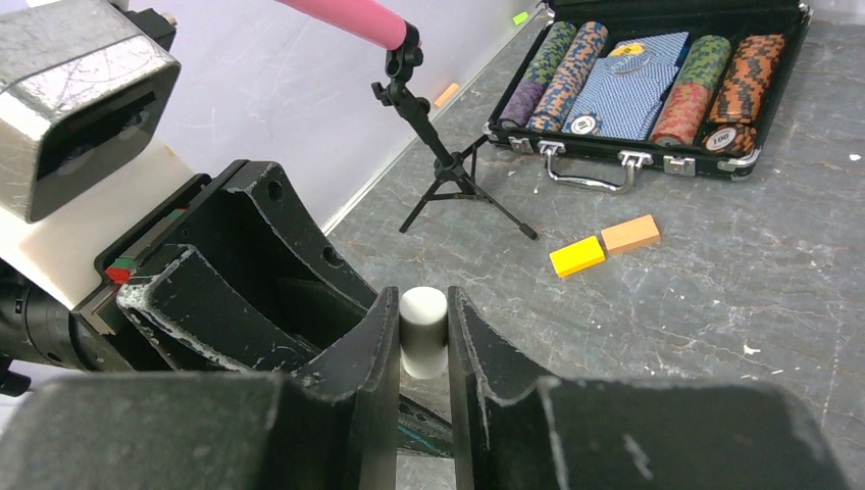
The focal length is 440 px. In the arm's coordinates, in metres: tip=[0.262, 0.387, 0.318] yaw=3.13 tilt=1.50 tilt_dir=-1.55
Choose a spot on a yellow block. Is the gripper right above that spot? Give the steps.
Yellow block: at (574, 257)
Going straight down, the gripper lands at: (590, 447)
Offset right in the picture ≈ 0.022 m, ignoring height (the point only appears left of the landing spot because of the viewpoint)
Offset up in the picture ≈ 0.176 m
Picture right, in the arm's axes = (cos(yaw), sin(yaw)) = (cos(3.13), sin(3.13)) = (-1.000, 0.012)
Picture up, in the arm's axes = (-sin(yaw), cos(yaw)) = (-0.012, -1.000)
Move = offset right * picture right + offset up * picture up = 0.022 * (-1.000, 0.012) + 0.176 * (-0.012, -1.000) = (-0.024, -0.176) m
Goal = tip + move = (0.262, 0.387) + (-0.024, -0.176) = (0.238, 0.211) m
Distance to move = sqrt((-0.024)^2 + (-0.176)^2) = 0.178 m
Lined up (within 0.02 m)? 0.178 >= 0.02, so no
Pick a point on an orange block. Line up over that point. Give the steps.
Orange block: at (634, 234)
Going straight down, the gripper lands at: (590, 447)
Offset right in the picture ≈ 0.083 m
Offset up in the picture ≈ 0.186 m
Picture right, in the arm's axes = (cos(yaw), sin(yaw)) = (cos(3.13), sin(3.13)) = (-1.000, 0.012)
Picture up, in the arm's axes = (-sin(yaw), cos(yaw)) = (-0.012, -1.000)
Move = offset right * picture right + offset up * picture up = 0.083 * (-1.000, 0.012) + 0.186 * (-0.012, -1.000) = (-0.085, -0.185) m
Goal = tip + move = (0.262, 0.387) + (-0.085, -0.185) = (0.177, 0.202) m
Distance to move = sqrt((-0.085)^2 + (-0.185)^2) = 0.204 m
Lined up to begin with (within 0.02 m)? 0.204 >= 0.02, so no
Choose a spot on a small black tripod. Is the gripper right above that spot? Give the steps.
Small black tripod: at (404, 58)
Going straight down, the gripper lands at: (590, 447)
Offset right in the picture ≈ -0.071 m
Offset up in the picture ≈ 0.312 m
Picture right, in the arm's axes = (cos(yaw), sin(yaw)) = (cos(3.13), sin(3.13)) = (-1.000, 0.012)
Picture up, in the arm's axes = (-sin(yaw), cos(yaw)) = (-0.012, -1.000)
Move = offset right * picture right + offset up * picture up = -0.071 * (-1.000, 0.012) + 0.312 * (-0.012, -1.000) = (0.067, -0.313) m
Goal = tip + move = (0.262, 0.387) + (0.067, -0.313) = (0.329, 0.074) m
Distance to move = sqrt(0.067^2 + (-0.313)^2) = 0.320 m
Lined up (within 0.02 m)? 0.320 >= 0.02, so no
